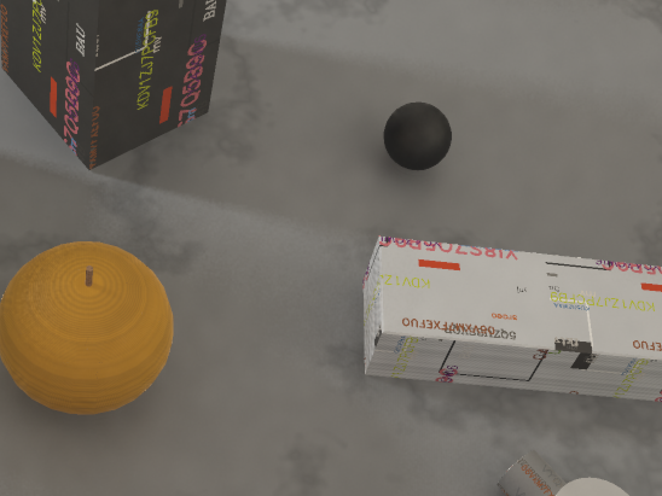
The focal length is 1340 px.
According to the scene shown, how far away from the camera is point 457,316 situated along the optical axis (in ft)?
1.807

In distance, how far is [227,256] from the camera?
59.1 cm

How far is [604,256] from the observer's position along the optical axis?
2.066 ft

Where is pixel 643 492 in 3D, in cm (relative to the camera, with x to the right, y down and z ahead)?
(13.1, 10.3, 56.0)

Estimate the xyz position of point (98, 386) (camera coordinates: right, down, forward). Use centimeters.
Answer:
(-8.6, 5.1, 49.6)

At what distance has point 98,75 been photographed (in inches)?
21.81

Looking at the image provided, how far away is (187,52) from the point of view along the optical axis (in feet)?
1.922

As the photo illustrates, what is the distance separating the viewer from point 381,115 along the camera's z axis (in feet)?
2.150

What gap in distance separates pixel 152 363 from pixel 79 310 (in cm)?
3.6

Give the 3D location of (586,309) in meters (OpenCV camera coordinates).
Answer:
(0.108, 0.026, 0.565)

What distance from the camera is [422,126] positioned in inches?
24.19

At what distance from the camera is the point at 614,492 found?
415mm

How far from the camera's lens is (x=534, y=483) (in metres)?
0.530
